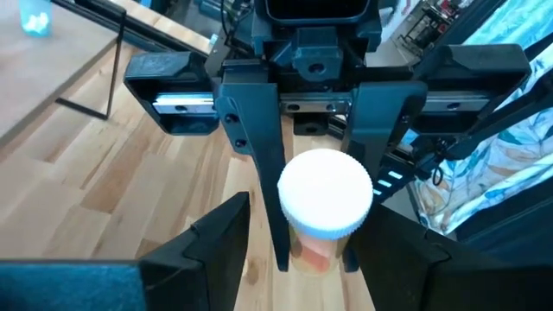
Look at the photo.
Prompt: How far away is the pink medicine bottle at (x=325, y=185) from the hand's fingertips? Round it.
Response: ~0.03 m

